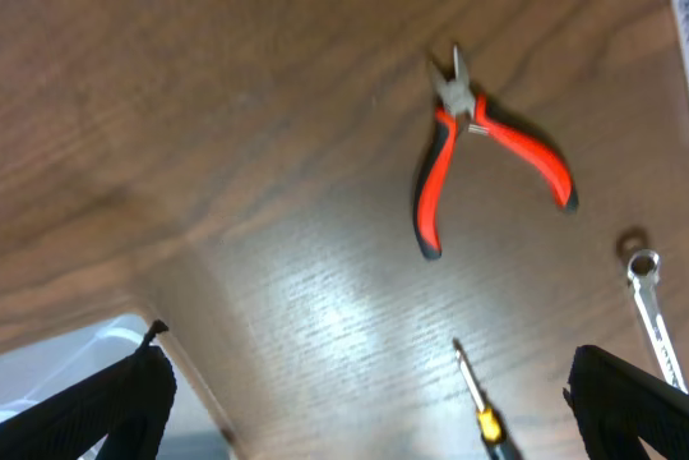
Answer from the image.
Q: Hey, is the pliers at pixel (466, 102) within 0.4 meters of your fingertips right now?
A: Yes
